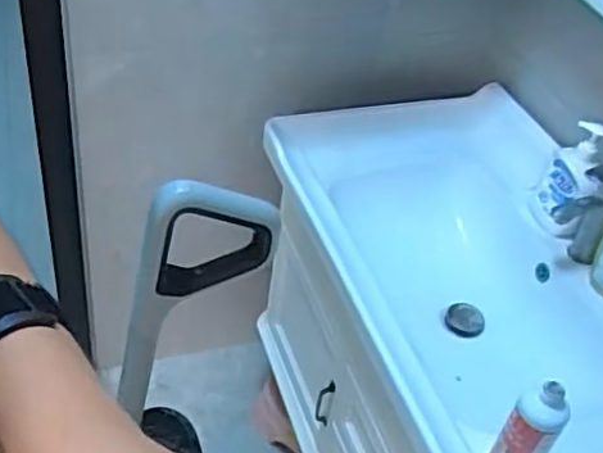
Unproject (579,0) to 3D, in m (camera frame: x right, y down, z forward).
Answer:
(0.436, -0.355, 1.234)

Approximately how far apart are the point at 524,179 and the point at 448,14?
1.077ft

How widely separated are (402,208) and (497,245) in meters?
0.191

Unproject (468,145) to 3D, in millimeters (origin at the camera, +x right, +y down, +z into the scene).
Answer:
(325, -157, 1505)

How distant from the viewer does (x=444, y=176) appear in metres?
1.472

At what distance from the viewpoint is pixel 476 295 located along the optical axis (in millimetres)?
1348

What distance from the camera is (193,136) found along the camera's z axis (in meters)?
1.750

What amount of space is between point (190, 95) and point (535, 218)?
0.763 meters

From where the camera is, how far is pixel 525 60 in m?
1.453

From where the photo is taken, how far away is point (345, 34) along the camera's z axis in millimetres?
1475

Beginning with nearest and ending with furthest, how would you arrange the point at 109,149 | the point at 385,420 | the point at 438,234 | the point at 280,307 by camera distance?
the point at 385,420, the point at 438,234, the point at 109,149, the point at 280,307

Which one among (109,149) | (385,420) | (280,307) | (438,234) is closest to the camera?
(385,420)

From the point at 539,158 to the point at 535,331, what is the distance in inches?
13.48

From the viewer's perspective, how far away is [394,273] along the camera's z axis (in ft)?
4.626

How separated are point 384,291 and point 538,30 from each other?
536 mm

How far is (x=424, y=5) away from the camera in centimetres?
138.8

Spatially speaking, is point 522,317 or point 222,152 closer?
point 522,317

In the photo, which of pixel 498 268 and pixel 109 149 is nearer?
pixel 498 268

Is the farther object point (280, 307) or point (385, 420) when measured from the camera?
point (280, 307)

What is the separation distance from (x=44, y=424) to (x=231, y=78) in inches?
54.87

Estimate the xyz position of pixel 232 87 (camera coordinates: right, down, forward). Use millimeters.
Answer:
(-149, -298, 1631)

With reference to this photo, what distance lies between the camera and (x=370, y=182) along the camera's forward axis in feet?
4.851

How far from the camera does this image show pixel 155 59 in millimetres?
1436
